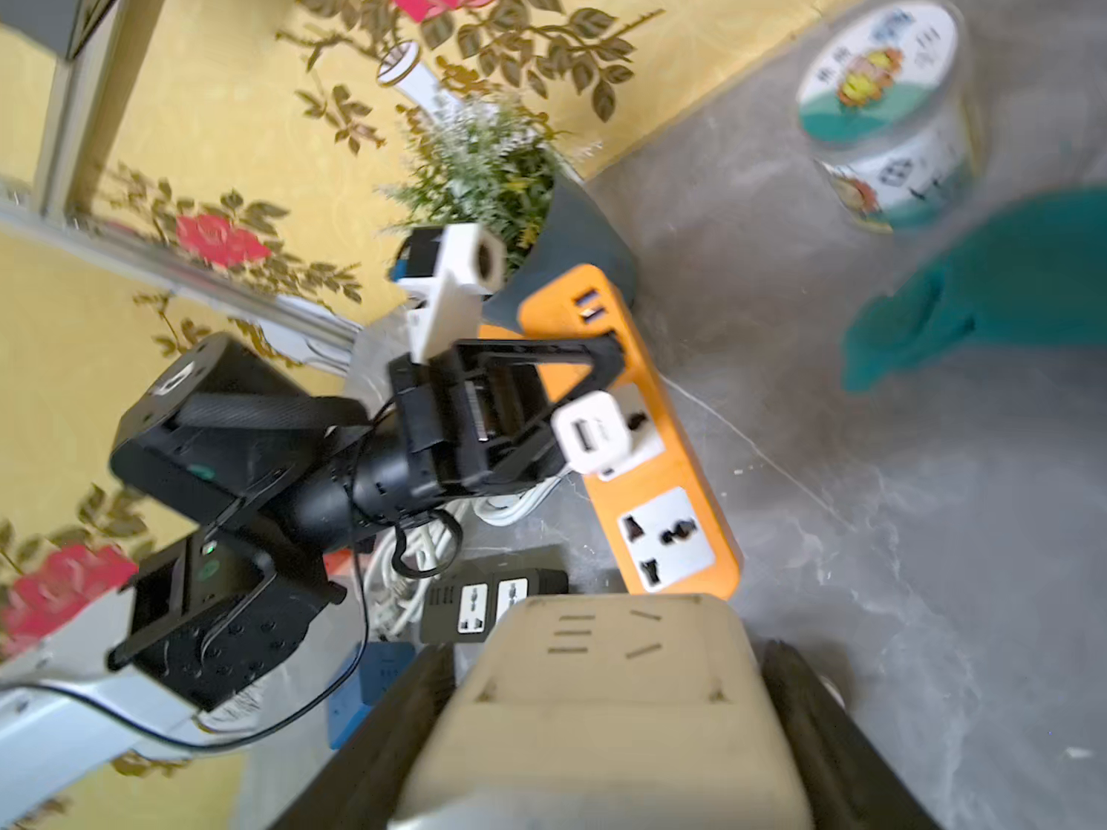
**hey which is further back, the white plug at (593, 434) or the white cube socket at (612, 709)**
the white plug

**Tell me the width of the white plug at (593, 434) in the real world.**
2.7 cm

